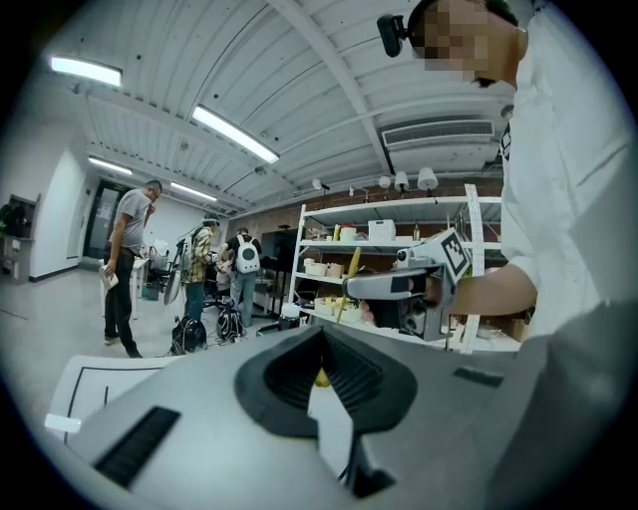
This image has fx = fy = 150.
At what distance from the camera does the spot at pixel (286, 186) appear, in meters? The camera is 2.599 m from the spot at pixel (286, 186).
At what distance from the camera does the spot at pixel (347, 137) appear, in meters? The camera is 1.523 m from the spot at pixel (347, 137).
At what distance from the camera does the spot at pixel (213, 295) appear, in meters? The camera is 2.350 m from the spot at pixel (213, 295).
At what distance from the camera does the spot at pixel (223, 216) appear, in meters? The camera is 4.163 m from the spot at pixel (223, 216).
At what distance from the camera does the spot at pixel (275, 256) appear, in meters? The camera is 2.390 m from the spot at pixel (275, 256).
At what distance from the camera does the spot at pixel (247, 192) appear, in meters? The camera is 3.166 m from the spot at pixel (247, 192).
